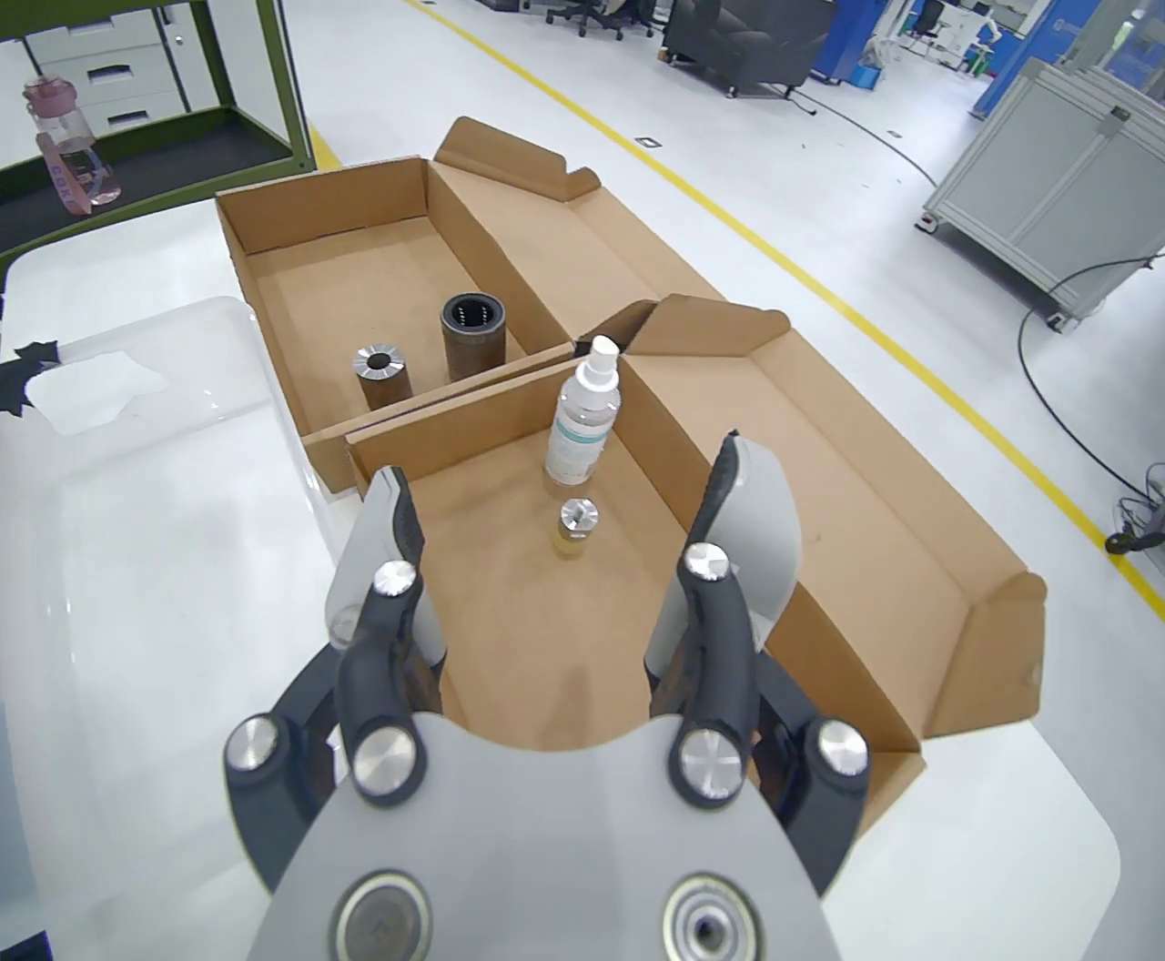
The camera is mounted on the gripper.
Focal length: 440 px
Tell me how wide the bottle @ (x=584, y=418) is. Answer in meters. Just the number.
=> 0.039
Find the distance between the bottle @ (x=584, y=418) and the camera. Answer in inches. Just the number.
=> 10.9
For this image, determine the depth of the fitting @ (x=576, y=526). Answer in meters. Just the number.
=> 0.290
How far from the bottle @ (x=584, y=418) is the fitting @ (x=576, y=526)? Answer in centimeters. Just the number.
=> 7.2
